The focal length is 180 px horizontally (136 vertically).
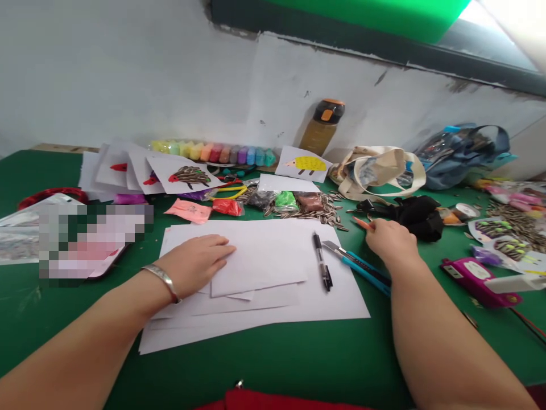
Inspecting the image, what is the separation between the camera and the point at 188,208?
354 mm

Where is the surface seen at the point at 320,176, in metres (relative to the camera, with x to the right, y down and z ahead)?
(0.138, -0.109, 0.512)

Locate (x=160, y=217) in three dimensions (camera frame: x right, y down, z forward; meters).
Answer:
(-0.213, 0.033, 0.330)

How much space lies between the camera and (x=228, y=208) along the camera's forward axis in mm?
361

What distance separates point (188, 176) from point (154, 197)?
0.310 ft

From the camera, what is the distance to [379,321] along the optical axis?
25.8cm

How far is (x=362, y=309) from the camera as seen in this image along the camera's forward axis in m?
0.269

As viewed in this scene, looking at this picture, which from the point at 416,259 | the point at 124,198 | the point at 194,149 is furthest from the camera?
the point at 194,149

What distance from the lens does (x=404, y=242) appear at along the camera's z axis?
30.0 centimetres

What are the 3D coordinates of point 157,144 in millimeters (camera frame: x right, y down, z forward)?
(-282, -195, 426)

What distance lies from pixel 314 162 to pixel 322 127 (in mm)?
110

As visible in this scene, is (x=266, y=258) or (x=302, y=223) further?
(x=302, y=223)

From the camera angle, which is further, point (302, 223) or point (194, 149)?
point (194, 149)

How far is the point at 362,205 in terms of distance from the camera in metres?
0.429

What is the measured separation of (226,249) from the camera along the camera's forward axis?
0.266m

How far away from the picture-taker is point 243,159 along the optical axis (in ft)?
1.587

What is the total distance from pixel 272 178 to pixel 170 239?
0.303 meters

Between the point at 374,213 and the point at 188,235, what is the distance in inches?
16.81

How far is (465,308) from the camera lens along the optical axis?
11.96 inches

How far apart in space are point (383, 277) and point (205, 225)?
340mm

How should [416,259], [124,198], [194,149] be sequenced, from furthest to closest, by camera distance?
1. [194,149]
2. [124,198]
3. [416,259]

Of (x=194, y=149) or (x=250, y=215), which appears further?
(x=194, y=149)

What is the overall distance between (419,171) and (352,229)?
0.288m
